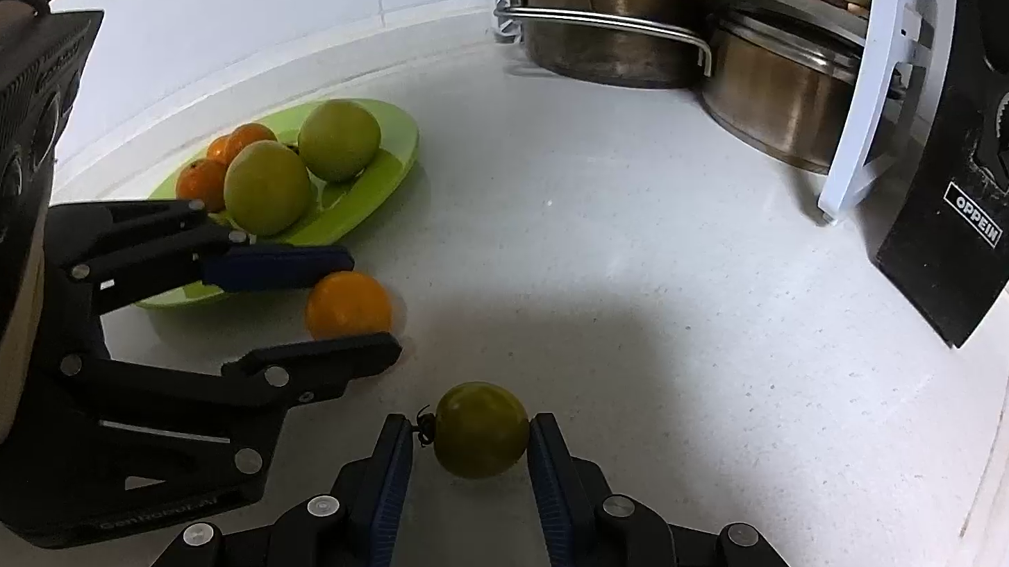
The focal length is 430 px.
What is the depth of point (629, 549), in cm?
6.3
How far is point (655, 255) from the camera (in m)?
0.187
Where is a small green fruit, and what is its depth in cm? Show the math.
Location: (482, 429)
Endpoints: (436, 459), (519, 400)
Span in the image = √((519 − 436)² + (459 − 400)²) = 102 px
True span ≈ 2.9 cm
Depth = focal length × true span ÷ span in the image = 430 × 2.9 ÷ 102 = 12.2 cm
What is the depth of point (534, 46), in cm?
34.7
